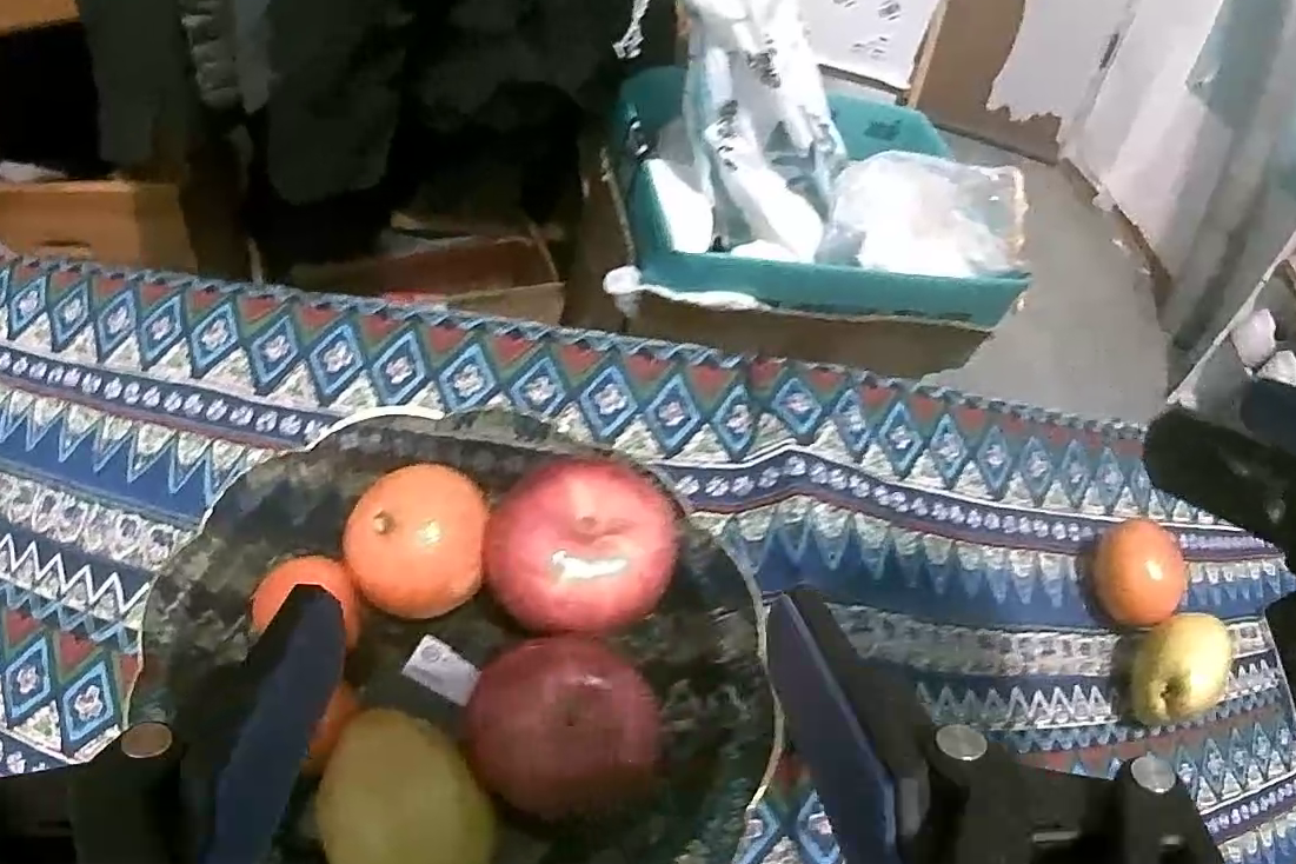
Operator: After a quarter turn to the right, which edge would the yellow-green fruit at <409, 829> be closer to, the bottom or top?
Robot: top
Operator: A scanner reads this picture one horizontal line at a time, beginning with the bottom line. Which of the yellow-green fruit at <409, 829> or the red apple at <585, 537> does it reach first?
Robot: the yellow-green fruit
